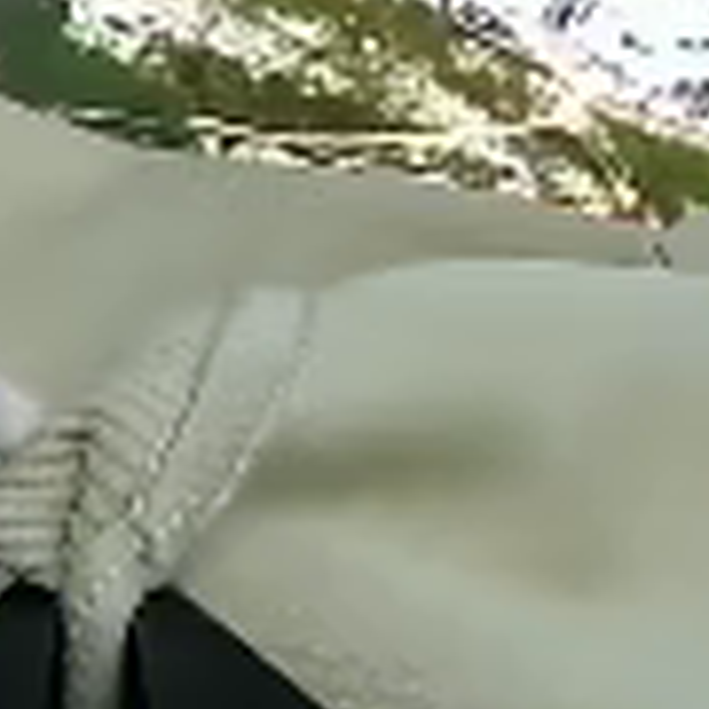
Judging from the image, how far is pixel column 665, row 27 from pixel column 468, row 74? [m] No need to be exact.
Answer: Roughly 0.05 metres
Let me check the distance from pixel column 137, row 82 to pixel column 665, row 169. [m] No need to be exact.
Answer: Roughly 0.14 metres
How far apart are pixel column 397, row 19 and pixel column 445, row 145 in real space, point to point? [m] No need to be exact.
Answer: Roughly 0.04 metres
What's the depth to pixel column 445, row 145? [m] No need to be exact.
Answer: Roughly 0.48 metres
At what distance from the camera does pixel column 208, row 66 appear? [m] No need to be exact.
Answer: Roughly 0.49 metres
How far back from the lens is pixel column 397, row 19? [m] No need to be exact.
Answer: Roughly 0.49 metres
Estimate the camera's range to pixel column 665, row 169. [m] No need to be exact.
Answer: Roughly 0.46 metres
